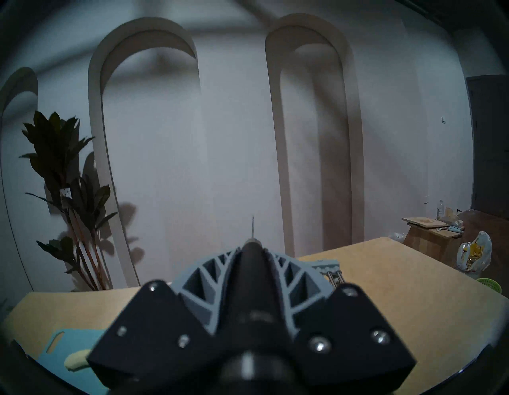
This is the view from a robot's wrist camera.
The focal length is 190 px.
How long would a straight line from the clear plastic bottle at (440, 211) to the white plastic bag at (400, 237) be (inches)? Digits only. 17.1
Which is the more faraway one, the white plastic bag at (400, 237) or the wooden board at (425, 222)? white plastic bag
